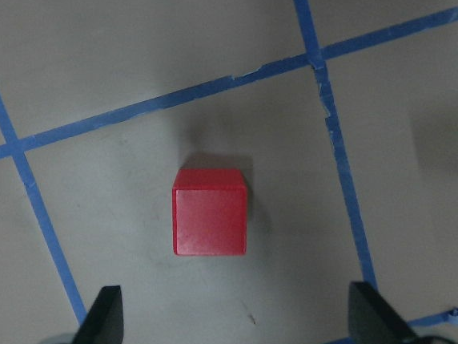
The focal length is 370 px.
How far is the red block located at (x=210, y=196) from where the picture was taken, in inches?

The depth is 9.4in.

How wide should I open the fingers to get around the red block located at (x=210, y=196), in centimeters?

Probably around 4.7cm.

